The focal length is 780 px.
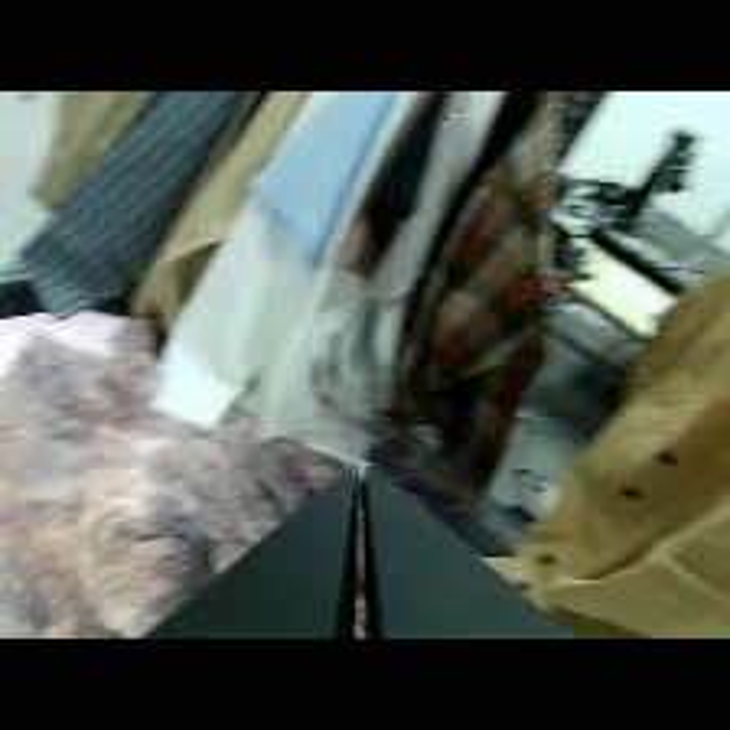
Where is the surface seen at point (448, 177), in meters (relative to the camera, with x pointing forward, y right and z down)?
(0.853, 0.117, -0.218)

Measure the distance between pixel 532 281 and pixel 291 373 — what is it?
0.994 ft

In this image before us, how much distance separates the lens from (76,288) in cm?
100.8

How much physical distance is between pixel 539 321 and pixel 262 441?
387 mm

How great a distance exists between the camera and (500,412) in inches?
42.72

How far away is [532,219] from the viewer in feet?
2.904

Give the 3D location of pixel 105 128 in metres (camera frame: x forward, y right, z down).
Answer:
(0.940, -0.282, -0.299)

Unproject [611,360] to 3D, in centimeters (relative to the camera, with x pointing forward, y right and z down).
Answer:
(311.0, 107.4, -6.9)

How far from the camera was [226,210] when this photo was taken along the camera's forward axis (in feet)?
2.853

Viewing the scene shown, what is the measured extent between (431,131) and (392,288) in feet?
0.600

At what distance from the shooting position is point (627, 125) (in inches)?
130.72

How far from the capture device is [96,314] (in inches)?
43.55

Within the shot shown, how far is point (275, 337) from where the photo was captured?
3.050 ft

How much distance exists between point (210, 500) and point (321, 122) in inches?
17.30

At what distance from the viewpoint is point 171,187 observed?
933mm

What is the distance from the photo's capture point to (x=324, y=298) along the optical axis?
2.917 ft

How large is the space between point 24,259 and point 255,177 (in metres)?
0.364

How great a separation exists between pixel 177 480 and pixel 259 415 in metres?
0.140
